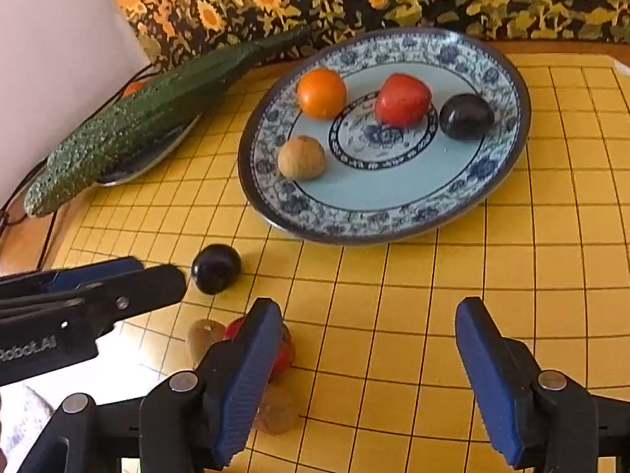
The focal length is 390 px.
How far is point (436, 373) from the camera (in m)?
0.151
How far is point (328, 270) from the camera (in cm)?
19.3
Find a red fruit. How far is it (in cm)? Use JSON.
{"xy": [403, 98], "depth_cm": 20.6}
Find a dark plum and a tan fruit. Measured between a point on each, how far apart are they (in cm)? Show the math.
Dark plum: at (466, 116), depth: about 19.2 cm
Tan fruit: at (301, 157), depth: about 20.8 cm
Offset in the image plane: about 8.9 cm
Depth offset = 20.8 - 19.2 = 1.6 cm
Total distance = sqrt(offset in the image plane^2 + depth offset^2) = sqrt(8.9^2 + 1.6^2) = 9.0 cm
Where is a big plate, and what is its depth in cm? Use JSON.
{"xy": [503, 135], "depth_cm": 19.8}
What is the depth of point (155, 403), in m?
0.063
